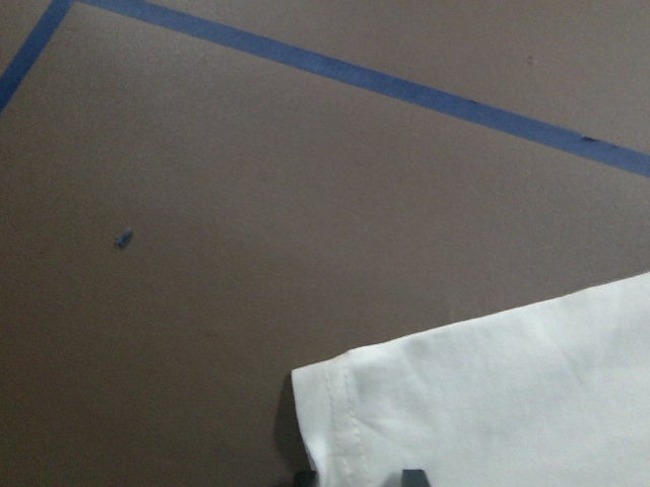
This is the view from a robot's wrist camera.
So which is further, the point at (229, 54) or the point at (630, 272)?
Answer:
The point at (229, 54)
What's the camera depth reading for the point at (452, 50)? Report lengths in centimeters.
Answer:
20.3cm
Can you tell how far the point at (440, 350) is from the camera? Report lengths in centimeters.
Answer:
16.4cm
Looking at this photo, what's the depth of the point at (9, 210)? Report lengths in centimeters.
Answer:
18.5cm
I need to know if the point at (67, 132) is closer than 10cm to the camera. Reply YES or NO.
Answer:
NO
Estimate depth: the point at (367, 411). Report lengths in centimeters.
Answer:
15.8cm
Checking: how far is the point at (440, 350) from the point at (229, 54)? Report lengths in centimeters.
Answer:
15.0cm
